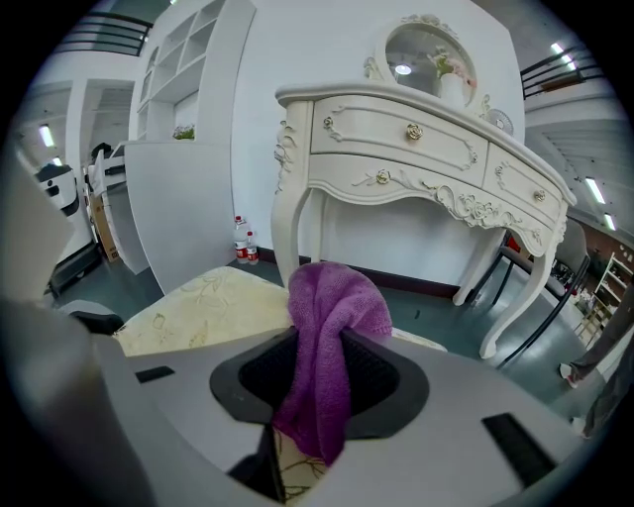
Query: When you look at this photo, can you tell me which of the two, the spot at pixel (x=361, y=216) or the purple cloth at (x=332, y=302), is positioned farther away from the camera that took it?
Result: spot at pixel (x=361, y=216)
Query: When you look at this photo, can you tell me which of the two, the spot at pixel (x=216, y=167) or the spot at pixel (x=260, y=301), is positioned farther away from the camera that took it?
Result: spot at pixel (x=216, y=167)
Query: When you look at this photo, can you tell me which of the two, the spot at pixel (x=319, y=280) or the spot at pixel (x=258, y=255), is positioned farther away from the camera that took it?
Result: spot at pixel (x=258, y=255)
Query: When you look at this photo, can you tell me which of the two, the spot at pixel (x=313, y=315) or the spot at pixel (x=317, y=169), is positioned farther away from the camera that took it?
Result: spot at pixel (x=317, y=169)
